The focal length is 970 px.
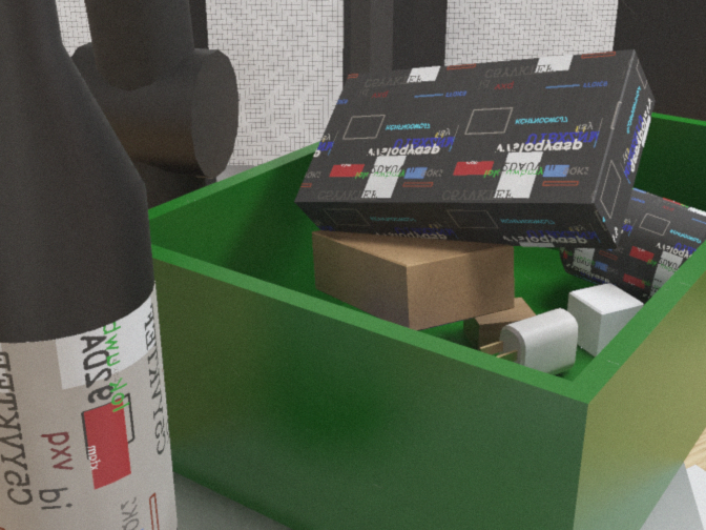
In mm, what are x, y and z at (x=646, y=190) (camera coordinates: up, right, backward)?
(53, 210, -687)

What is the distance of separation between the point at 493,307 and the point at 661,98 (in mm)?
524

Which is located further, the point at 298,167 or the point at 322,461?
the point at 298,167

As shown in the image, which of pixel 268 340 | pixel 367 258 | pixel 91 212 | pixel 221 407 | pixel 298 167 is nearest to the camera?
pixel 91 212

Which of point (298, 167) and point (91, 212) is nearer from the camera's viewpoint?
point (91, 212)

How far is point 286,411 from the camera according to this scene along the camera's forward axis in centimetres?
43.1

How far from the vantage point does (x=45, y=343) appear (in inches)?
12.43

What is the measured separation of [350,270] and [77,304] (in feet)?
0.728

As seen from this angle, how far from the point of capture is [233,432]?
45.8 cm

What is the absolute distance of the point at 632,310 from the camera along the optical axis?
593mm

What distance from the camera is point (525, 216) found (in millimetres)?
463

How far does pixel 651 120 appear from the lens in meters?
0.668

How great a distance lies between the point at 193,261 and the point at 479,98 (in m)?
0.175

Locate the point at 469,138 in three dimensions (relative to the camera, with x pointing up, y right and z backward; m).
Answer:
(0.065, 0.059, -0.494)

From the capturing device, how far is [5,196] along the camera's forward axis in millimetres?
299

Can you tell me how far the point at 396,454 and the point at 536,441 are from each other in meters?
0.068

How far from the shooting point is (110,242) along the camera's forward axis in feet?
1.039
